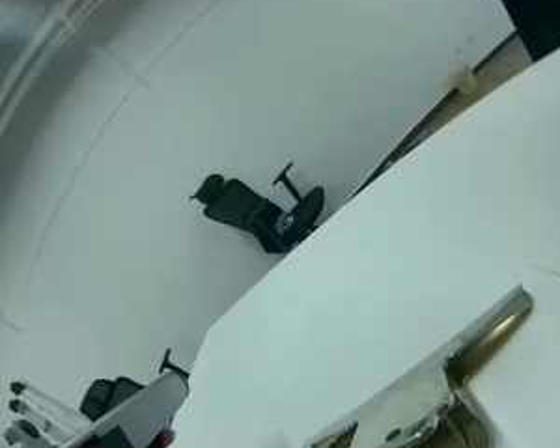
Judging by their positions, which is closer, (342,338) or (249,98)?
(342,338)

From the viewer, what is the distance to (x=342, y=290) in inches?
12.68

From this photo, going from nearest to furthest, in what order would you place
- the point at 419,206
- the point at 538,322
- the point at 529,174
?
the point at 538,322, the point at 529,174, the point at 419,206

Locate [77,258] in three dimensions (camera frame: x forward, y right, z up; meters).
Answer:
(2.218, -1.714, -0.180)

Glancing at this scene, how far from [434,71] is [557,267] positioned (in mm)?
3281

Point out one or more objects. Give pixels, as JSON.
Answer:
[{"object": "shiny clip", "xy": [426, 394]}]

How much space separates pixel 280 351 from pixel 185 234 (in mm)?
2196

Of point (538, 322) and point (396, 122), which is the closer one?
point (538, 322)

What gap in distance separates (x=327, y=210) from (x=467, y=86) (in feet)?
6.26

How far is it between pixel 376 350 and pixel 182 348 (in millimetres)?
2646

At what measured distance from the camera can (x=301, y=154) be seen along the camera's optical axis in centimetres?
253.0

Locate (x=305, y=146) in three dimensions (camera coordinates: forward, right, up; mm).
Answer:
(2529, 205, 672)

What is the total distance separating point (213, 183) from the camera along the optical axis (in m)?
2.33

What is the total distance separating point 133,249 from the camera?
7.586 ft

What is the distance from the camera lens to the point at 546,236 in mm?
154

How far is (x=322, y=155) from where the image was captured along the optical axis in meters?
2.56

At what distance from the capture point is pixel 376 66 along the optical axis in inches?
100.51

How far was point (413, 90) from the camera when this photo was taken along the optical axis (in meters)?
2.65
